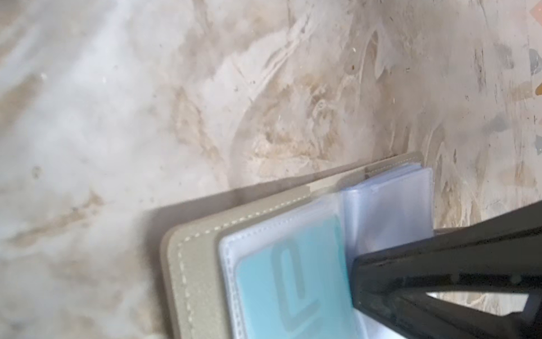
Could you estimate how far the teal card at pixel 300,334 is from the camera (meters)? It's roughly 0.107 m from the lens.
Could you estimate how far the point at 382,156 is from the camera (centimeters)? Depth: 18.1 cm.
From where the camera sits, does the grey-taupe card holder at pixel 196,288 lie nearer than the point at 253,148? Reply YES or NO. YES
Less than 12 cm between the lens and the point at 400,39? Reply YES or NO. NO
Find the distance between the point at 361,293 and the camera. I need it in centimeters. Its depth is about 13.1 cm.
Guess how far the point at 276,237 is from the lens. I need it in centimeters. It's roughly 10.6 cm from the lens.
